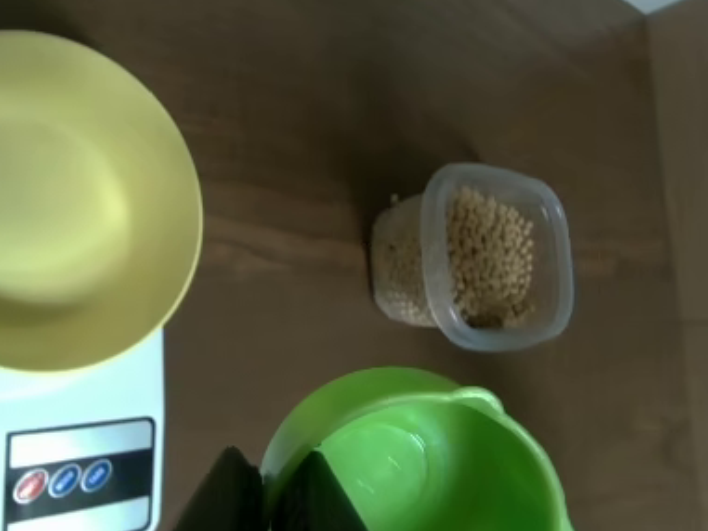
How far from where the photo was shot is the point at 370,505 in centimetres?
11.0

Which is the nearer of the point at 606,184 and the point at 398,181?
the point at 398,181

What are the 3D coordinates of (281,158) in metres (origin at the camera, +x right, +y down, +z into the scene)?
(-0.047, -0.068, 0.383)

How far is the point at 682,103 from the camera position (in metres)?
0.834

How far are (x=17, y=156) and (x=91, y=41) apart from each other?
0.344 feet

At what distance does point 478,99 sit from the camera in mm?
556

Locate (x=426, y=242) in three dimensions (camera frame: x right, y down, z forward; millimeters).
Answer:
(41, -14, 369)

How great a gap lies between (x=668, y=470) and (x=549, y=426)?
0.911ft

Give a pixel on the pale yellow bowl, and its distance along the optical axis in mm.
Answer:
(25,199), 225 mm

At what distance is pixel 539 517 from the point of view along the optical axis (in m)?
0.103

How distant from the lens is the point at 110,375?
0.868 ft

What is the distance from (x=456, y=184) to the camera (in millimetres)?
399

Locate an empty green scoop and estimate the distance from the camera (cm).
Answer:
(430, 494), 11.2 cm

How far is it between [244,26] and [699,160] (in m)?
0.668

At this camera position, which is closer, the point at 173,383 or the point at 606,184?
the point at 173,383

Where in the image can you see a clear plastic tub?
(491, 259)

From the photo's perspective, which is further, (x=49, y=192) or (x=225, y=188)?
(x=225, y=188)

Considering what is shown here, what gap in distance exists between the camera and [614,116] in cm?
76.7

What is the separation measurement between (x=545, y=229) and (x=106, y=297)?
34.6 centimetres

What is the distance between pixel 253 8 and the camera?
0.380 metres
